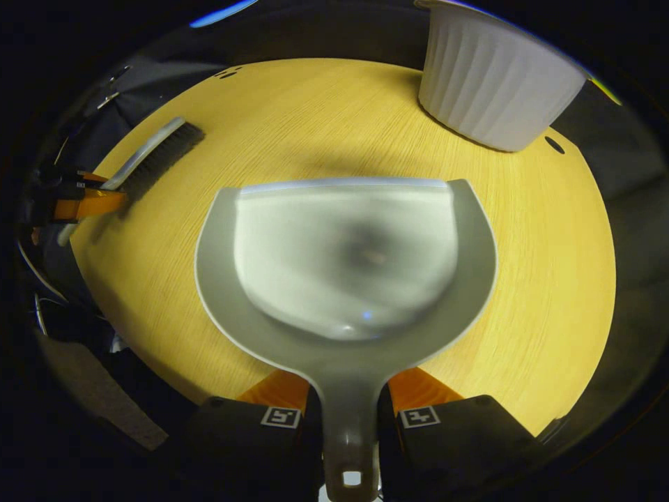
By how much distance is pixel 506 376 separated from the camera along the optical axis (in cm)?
12.5

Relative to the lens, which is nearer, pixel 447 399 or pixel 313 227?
pixel 447 399

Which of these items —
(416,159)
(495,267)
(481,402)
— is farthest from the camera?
(416,159)

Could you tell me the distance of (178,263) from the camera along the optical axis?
0.629ft

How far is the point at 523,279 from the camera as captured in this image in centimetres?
15.4

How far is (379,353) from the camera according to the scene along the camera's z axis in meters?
0.122

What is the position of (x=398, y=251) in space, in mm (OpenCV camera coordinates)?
(47, 0, 160)

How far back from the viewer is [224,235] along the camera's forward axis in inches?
6.46

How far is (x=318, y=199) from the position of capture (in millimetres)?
172

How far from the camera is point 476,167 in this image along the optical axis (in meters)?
0.199

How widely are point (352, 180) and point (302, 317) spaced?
12.2 cm

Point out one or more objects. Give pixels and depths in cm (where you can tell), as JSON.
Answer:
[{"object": "grey dustpan", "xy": [348, 264], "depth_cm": 16.2}, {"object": "white ribbed bin", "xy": [497, 91]}, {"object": "broom", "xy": [156, 150]}]

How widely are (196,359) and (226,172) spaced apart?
0.746 ft

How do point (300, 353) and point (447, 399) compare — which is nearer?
point (447, 399)

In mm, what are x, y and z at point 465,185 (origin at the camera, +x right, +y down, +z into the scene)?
(102, -60, 147)

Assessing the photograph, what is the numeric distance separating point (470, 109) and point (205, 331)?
0.374 m

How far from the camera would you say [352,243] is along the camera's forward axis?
0.166 m

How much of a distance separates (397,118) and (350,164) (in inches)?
4.53
